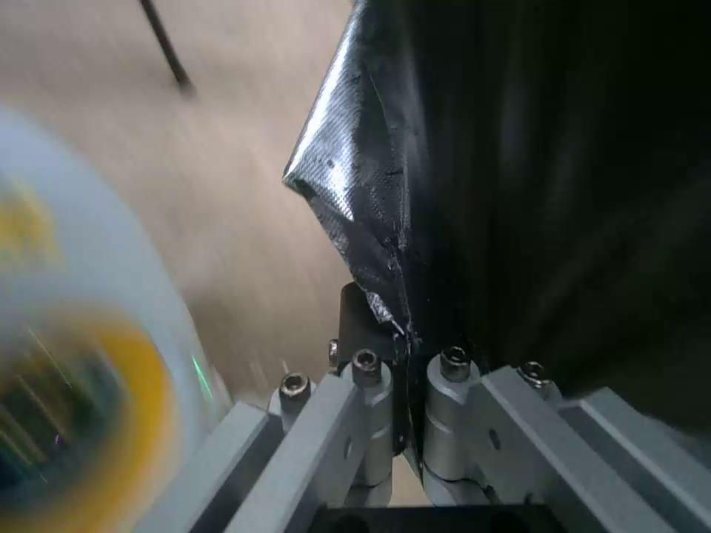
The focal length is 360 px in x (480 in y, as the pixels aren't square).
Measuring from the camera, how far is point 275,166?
0.634 metres

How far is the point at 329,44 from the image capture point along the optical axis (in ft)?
2.876
